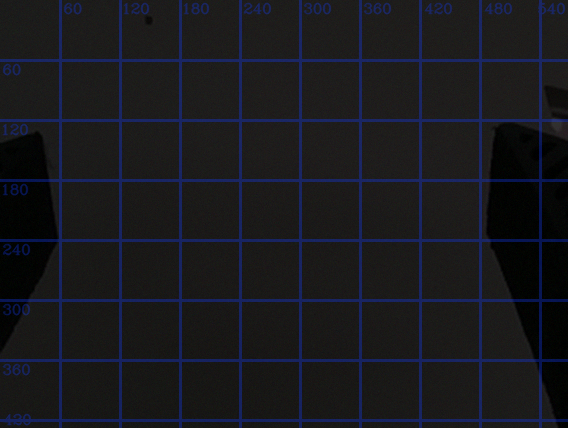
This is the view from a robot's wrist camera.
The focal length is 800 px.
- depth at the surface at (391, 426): 31.3 cm.
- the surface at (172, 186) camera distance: 33.9 cm.
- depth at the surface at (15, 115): 33.3 cm.
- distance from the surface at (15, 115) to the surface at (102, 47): 5.5 cm.
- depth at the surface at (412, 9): 44.2 cm.
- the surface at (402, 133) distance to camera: 39.2 cm.
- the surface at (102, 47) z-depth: 36.4 cm.
